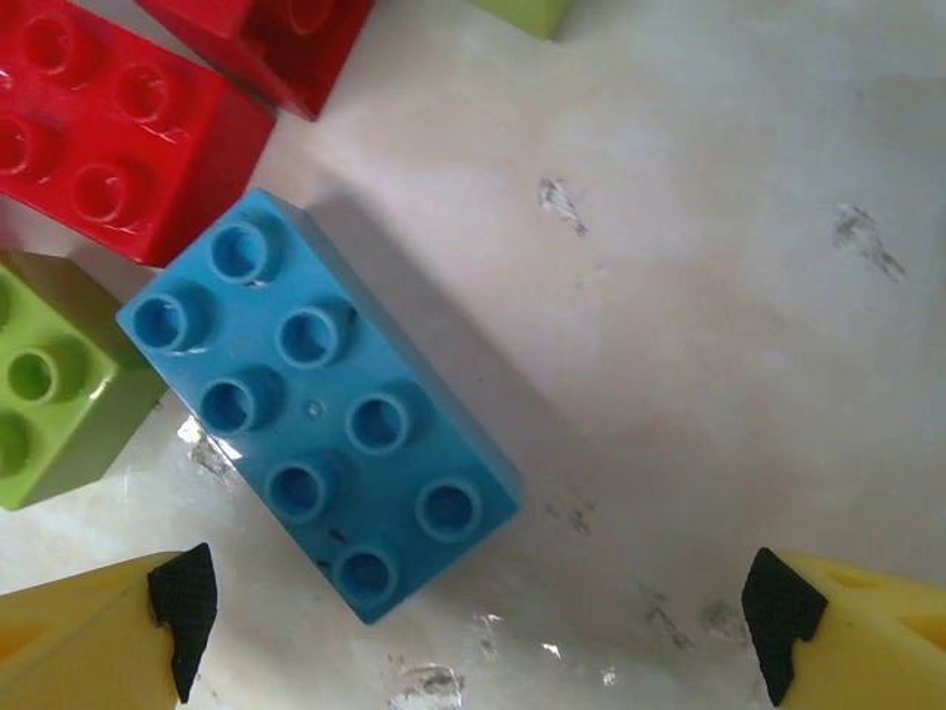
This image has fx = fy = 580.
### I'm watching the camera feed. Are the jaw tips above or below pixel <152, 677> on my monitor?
above

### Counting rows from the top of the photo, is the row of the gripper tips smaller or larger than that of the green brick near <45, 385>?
larger

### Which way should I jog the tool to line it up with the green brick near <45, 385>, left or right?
left

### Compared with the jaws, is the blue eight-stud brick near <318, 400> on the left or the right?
left

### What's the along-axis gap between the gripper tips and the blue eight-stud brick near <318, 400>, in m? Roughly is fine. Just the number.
0.01

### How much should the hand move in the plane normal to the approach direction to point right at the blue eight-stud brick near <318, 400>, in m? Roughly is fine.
left 0.02 / up 0.03

